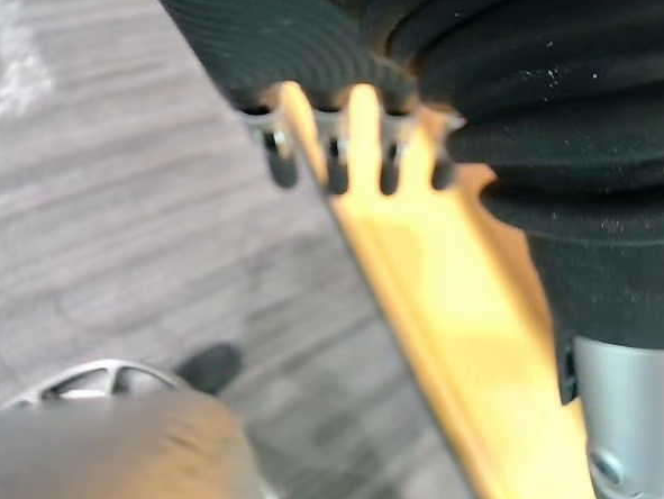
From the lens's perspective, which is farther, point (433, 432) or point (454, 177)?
point (433, 432)

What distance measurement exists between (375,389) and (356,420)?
0.059 metres

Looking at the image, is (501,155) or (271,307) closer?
(501,155)

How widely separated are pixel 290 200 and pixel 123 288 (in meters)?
0.293

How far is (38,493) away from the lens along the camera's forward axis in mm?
107

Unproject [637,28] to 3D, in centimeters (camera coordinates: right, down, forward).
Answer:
(4.1, -2.9, 4.4)

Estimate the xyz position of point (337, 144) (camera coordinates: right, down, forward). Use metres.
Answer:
(0.003, -0.050, 0.164)

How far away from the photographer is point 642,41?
0.145ft

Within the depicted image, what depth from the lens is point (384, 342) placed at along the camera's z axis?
0.591 meters

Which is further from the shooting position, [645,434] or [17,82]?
[17,82]

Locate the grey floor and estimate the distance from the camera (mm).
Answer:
[115, 203], 550 mm

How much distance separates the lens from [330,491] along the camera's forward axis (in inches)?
20.48

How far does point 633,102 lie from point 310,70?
0.078 metres

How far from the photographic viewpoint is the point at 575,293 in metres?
0.073

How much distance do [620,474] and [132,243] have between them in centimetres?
60.0

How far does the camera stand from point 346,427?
0.546 metres

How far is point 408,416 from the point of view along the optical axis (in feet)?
1.873

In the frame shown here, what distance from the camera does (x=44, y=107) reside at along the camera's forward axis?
0.565 meters
